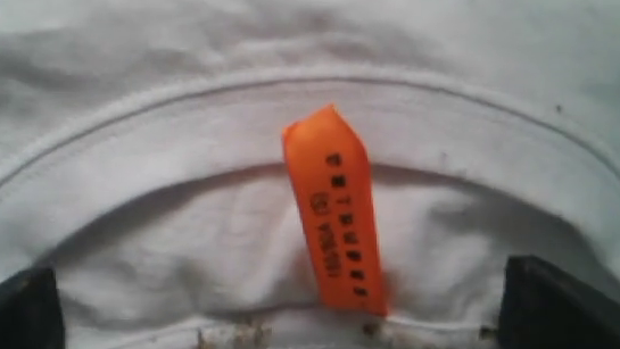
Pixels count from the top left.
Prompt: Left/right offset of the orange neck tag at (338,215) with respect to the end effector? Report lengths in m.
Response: 0.01 m right.

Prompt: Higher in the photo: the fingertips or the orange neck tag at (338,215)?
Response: The orange neck tag at (338,215).

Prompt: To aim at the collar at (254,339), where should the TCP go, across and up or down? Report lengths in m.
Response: 0.01 m left, 0.01 m down.

